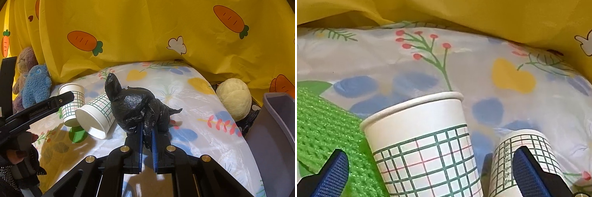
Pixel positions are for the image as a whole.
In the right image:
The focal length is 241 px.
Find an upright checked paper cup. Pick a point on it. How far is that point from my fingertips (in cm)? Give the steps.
Where the fingertips would meet: at (430, 152), depth: about 13.1 cm
Upright checked paper cup: at (430, 165), depth: about 11.5 cm
Forward = object depth - fingertip depth = 11.5 - 13.1 = -1.6 cm
Right of the fingertips: about 0.0 cm
Down from the fingertips: about 0.3 cm
Total distance = sqrt(forward^2 + right^2 + down^2) = sqrt((-1.6)^2 + 0.0^2 + 0.3^2) = 1.6 cm
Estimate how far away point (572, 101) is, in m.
0.278
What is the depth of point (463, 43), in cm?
31.8
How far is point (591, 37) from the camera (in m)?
0.280
